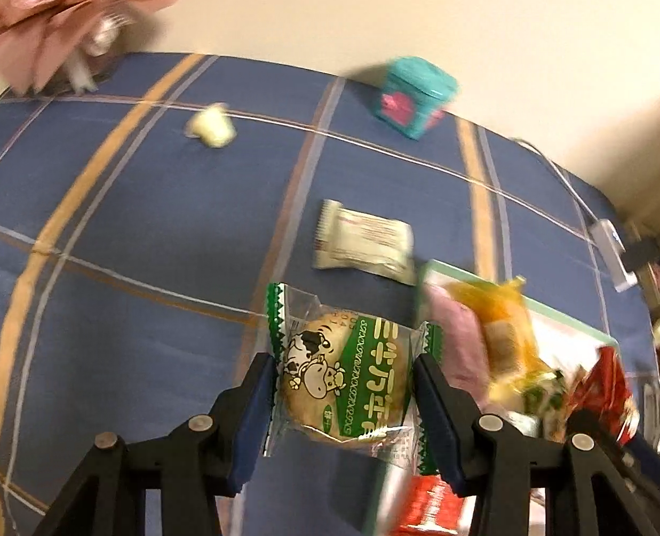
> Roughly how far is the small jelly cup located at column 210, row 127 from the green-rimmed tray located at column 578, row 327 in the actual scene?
448 mm
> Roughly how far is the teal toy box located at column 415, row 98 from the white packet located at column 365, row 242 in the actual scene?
203 mm
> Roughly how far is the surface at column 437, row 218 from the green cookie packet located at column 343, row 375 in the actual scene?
264 mm
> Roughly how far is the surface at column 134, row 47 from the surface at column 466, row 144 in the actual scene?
561 mm
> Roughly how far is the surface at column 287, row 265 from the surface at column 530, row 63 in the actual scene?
455 mm
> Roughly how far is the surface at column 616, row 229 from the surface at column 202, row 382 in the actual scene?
714 mm
